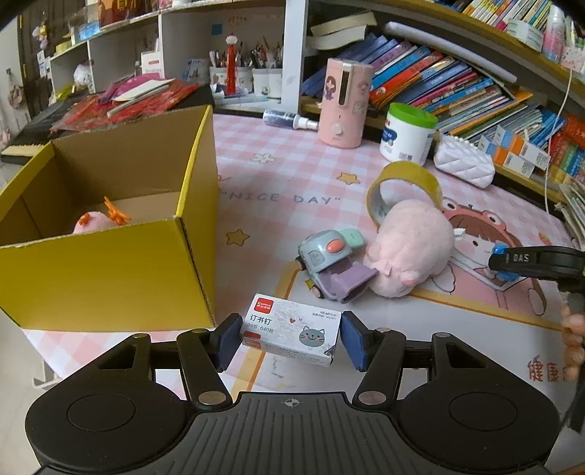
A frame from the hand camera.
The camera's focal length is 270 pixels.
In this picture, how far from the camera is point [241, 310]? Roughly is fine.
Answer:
about 23 centimeters
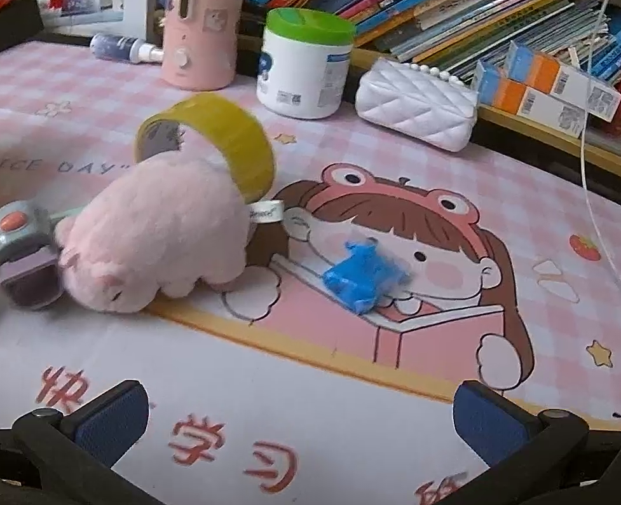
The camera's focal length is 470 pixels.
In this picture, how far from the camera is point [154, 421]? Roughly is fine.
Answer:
about 21 centimeters
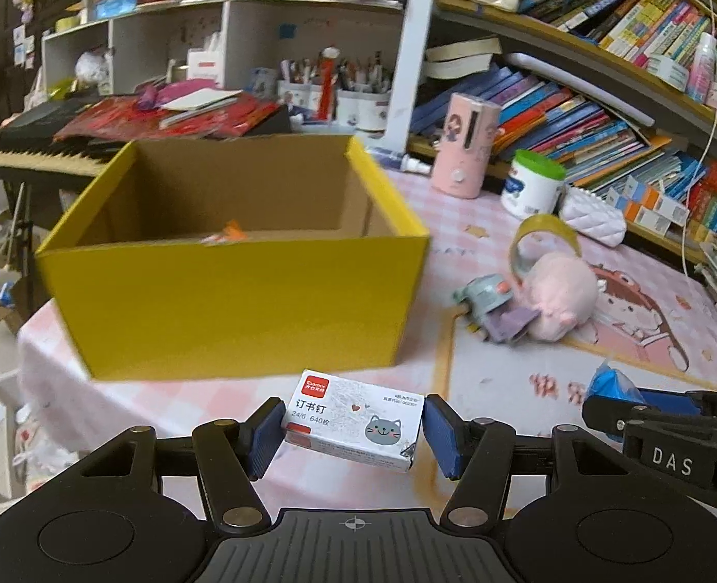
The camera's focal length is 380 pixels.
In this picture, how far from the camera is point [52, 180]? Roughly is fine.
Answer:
about 53 centimeters
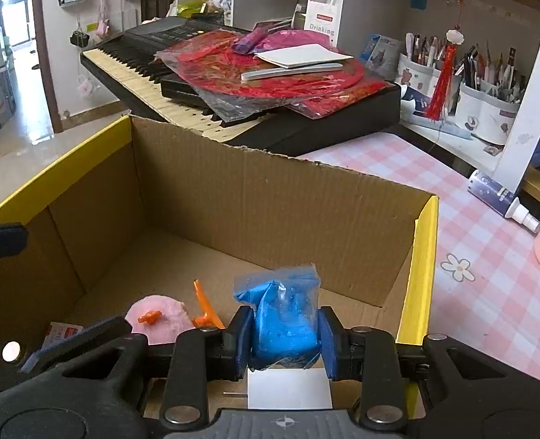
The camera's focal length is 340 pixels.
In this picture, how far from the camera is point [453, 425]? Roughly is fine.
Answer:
about 5 centimeters
